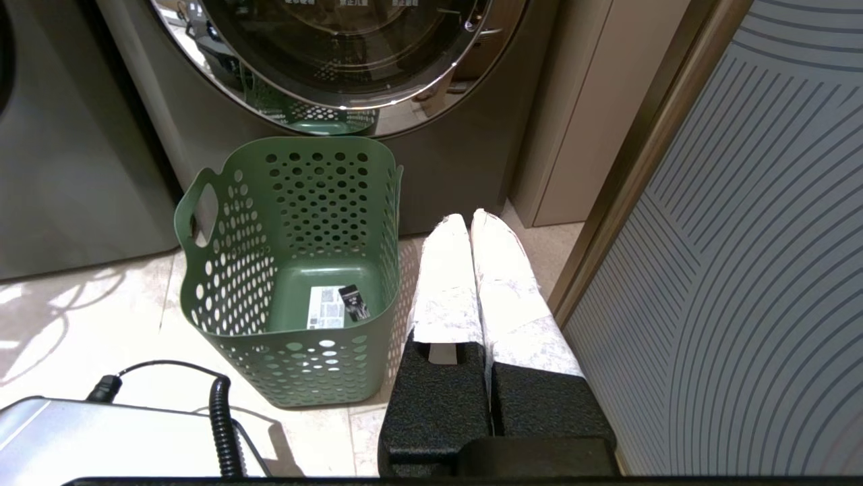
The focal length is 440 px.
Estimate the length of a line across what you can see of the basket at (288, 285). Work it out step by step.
Real size ≈ 44.2 cm
Endpoints: (288, 137), (288, 407)
Apparent size = 407 - 137 = 270 px
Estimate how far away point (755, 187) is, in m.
0.380
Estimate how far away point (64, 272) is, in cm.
87.8
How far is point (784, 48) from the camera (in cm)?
34.0
